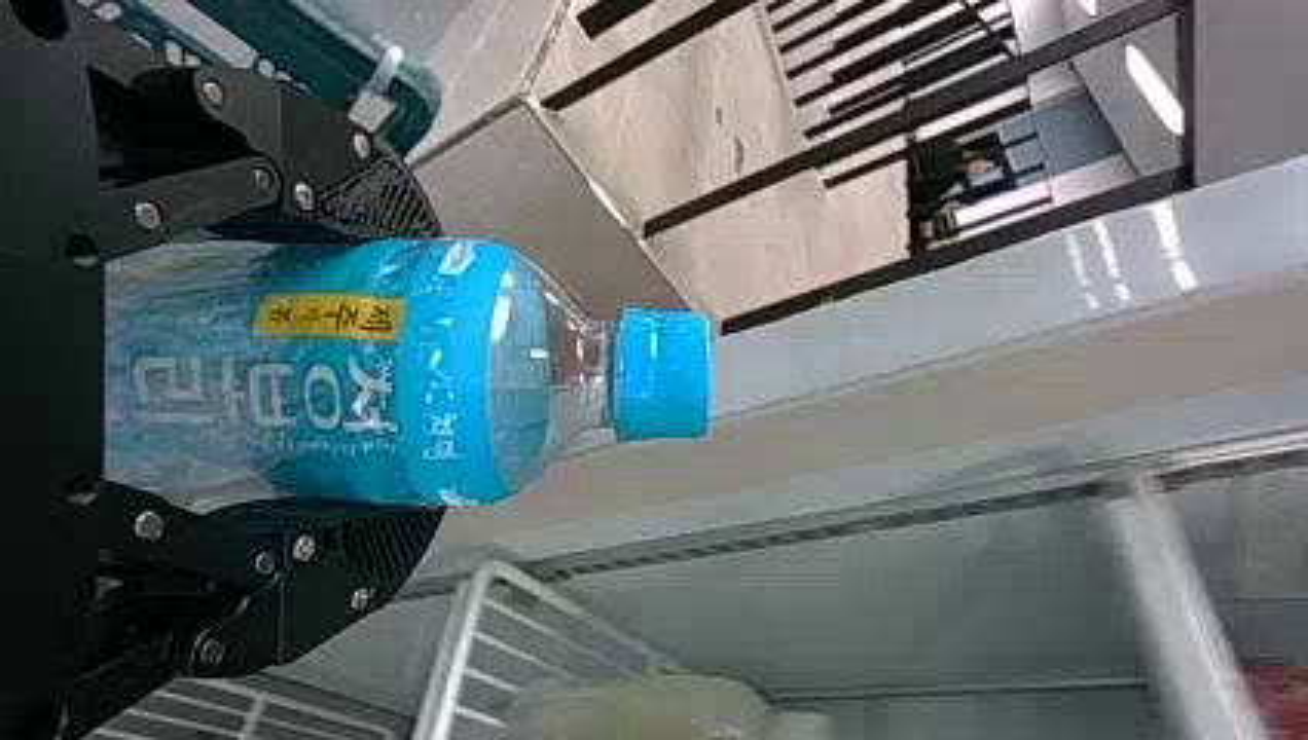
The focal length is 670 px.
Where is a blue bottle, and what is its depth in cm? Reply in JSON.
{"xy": [384, 371], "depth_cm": 14.2}
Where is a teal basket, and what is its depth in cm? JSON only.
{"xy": [288, 38], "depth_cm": 18.8}
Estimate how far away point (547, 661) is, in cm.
36.5
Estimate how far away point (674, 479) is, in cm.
28.0
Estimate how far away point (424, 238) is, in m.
0.161
